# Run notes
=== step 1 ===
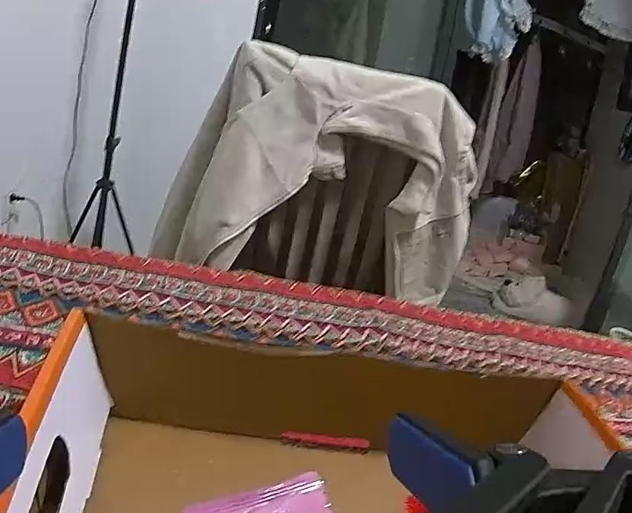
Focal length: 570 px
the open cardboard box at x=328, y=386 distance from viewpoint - 0.337 m.
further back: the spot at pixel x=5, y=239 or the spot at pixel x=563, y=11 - The spot at pixel x=563, y=11.
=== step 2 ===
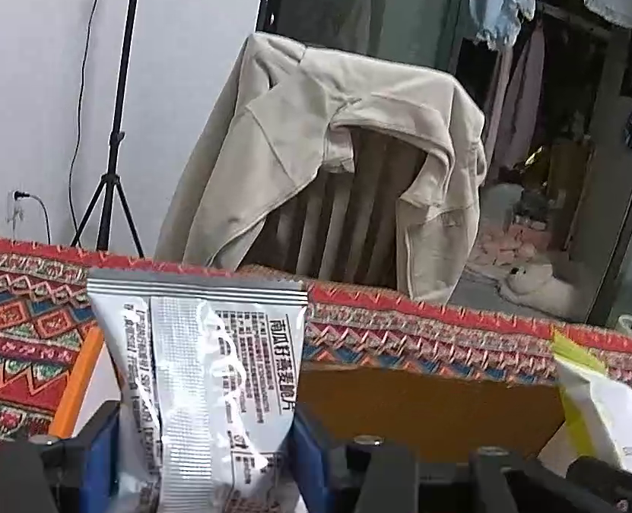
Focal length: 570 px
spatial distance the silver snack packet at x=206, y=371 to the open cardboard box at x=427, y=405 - 0.232 m.
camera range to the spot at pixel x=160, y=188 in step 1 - 1.743 m.
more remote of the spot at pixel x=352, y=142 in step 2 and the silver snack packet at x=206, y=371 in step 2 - The spot at pixel x=352, y=142 in step 2.
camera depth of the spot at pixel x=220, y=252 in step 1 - 1.054 m.
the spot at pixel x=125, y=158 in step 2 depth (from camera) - 1.653 m.
